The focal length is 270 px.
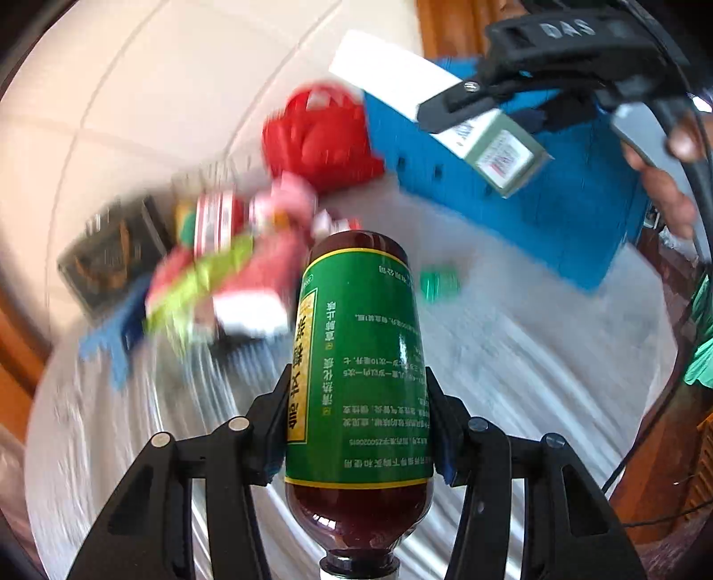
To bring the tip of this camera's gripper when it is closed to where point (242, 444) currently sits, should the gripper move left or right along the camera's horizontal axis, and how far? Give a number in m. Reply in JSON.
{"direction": "left", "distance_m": 0.032}

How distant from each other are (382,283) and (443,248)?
1.231ft

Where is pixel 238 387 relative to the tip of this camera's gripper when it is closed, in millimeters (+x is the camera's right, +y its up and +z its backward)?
(-137, -66, -158)

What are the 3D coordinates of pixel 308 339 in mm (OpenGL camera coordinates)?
(-16, -13, -91)

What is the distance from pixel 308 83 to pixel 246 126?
210mm

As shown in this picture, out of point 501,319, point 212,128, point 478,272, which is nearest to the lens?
point 501,319

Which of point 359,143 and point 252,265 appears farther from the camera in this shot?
point 359,143

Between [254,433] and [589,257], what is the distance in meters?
0.398

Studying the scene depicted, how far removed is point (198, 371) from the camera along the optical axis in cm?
31.0

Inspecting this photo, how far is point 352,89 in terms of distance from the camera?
0.630 meters

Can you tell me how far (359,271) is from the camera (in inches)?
3.88

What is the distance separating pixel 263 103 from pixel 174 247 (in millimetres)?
424

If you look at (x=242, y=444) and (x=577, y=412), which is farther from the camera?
(x=577, y=412)

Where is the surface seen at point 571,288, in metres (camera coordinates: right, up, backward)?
(0.330, 0.020, -0.324)

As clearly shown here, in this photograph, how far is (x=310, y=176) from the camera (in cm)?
57.6

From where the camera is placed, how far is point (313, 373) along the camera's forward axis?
3.27 inches

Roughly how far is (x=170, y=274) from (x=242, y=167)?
0.364m

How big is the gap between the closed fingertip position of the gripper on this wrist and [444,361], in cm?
18.2

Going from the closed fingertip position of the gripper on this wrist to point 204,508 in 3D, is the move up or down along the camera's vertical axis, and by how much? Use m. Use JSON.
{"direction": "down", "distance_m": 0.169}

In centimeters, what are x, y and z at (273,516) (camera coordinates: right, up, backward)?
(-7.3, -19.1, -18.0)

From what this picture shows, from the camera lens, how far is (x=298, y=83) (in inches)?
21.59

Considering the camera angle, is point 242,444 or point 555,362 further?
point 555,362

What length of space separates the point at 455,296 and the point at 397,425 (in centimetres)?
30.5

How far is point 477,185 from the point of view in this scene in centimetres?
36.9

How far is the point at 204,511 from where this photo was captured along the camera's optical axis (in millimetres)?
178

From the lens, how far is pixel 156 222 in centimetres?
45.7

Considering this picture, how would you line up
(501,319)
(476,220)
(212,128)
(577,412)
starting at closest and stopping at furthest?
(577,412)
(501,319)
(476,220)
(212,128)
